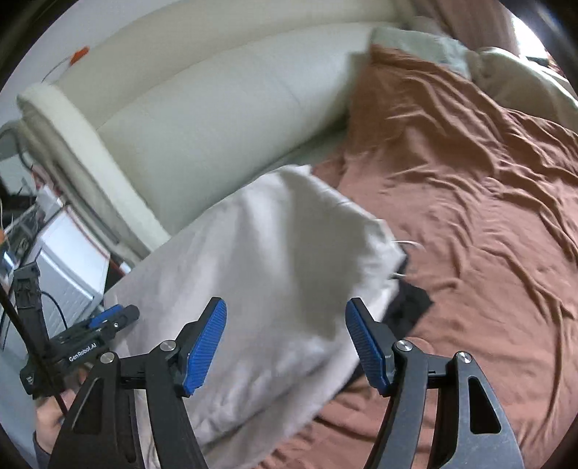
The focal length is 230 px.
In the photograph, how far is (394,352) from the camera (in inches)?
2.74

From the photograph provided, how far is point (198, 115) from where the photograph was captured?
1.971 ft

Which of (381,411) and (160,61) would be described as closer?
(381,411)

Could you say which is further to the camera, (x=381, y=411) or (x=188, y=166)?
(x=188, y=166)

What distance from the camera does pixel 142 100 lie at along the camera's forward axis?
506mm

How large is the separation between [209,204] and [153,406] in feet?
2.209

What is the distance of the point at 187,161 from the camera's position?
1.967 feet

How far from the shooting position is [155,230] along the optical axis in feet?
1.945

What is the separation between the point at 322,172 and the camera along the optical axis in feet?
1.863

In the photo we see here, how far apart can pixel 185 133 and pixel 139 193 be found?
0.222 meters

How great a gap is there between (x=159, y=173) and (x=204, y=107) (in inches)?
9.74

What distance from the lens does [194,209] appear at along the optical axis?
0.648 metres

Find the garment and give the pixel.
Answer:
(259, 275)

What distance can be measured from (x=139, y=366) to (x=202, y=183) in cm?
64.3

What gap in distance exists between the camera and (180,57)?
0.526 metres

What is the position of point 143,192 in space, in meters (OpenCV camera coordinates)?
(-0.414, -0.123, 0.552)

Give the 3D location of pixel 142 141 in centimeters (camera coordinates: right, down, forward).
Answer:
(-42.7, -27.8, 53.5)

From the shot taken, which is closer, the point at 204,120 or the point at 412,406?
the point at 412,406
